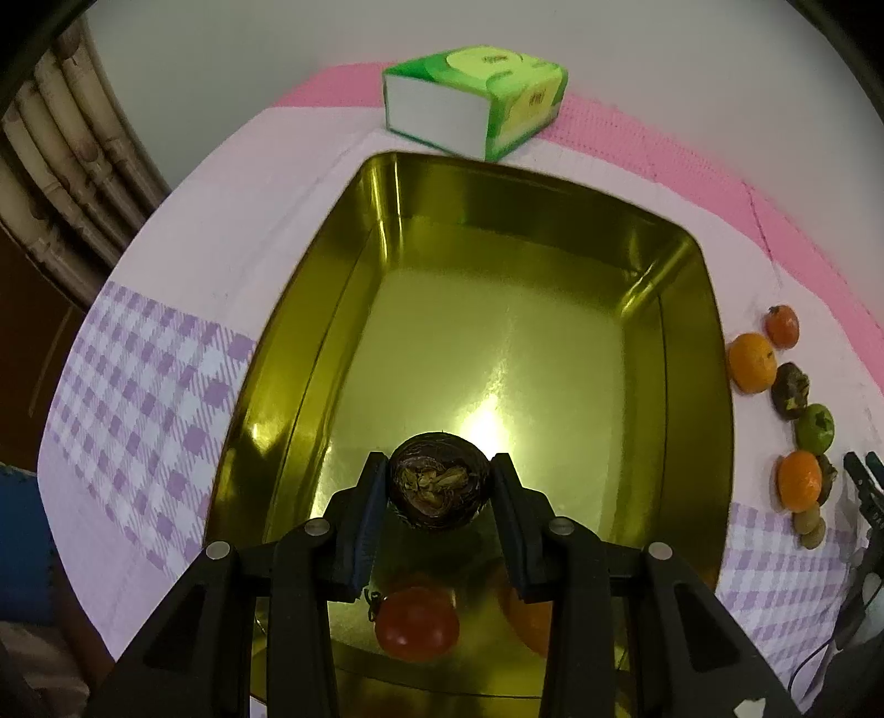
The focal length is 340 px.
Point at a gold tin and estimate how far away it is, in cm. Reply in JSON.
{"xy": [694, 354], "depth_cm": 12.9}
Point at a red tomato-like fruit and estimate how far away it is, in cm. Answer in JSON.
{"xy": [417, 622], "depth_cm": 9.4}
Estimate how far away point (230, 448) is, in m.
0.093
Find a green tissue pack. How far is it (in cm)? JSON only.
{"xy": [478, 100], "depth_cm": 16.2}
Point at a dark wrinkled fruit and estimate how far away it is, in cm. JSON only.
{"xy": [440, 481], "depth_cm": 10.8}
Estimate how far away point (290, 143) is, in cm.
22.4
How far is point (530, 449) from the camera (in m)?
0.141
